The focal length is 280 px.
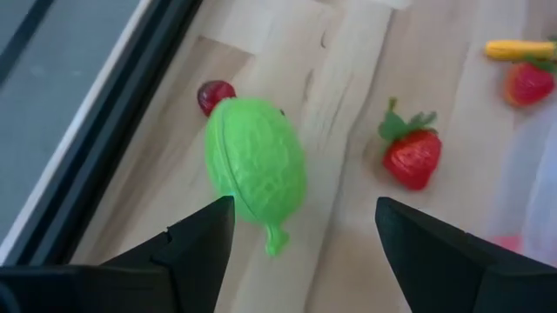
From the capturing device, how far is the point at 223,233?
0.089m

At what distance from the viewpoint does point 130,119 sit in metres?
0.184

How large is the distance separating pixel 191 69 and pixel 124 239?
0.122 m

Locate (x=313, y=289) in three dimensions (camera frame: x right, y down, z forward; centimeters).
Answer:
(1.9, 7.7, 16.6)

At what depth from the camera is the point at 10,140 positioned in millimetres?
197

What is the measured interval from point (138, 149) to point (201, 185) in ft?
0.164

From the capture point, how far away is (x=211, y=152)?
0.148m

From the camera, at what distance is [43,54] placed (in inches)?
8.51

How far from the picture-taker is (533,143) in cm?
18.0

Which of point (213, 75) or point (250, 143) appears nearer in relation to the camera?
point (250, 143)

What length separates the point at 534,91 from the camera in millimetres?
173

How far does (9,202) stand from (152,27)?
0.489 ft

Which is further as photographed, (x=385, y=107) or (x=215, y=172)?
(x=385, y=107)

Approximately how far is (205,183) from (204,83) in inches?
2.79

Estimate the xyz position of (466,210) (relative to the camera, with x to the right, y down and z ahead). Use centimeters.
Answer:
(11.4, 3.1, 17.2)

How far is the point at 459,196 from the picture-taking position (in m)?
0.174

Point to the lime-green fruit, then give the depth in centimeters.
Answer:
(255, 165), 13.7 centimeters

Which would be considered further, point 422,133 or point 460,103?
point 460,103
